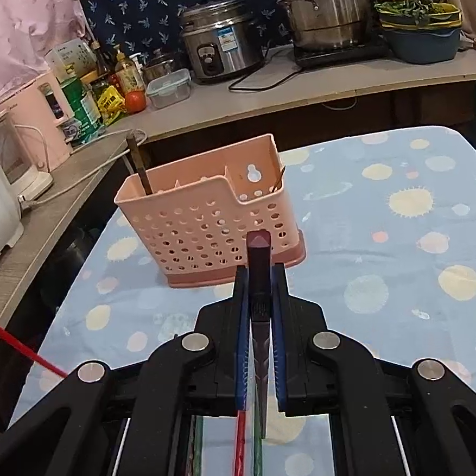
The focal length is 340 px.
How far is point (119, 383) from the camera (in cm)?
6.4
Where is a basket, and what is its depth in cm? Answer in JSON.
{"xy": [211, 197], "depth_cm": 33.8}
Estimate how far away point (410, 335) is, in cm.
27.5
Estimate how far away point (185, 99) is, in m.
1.000
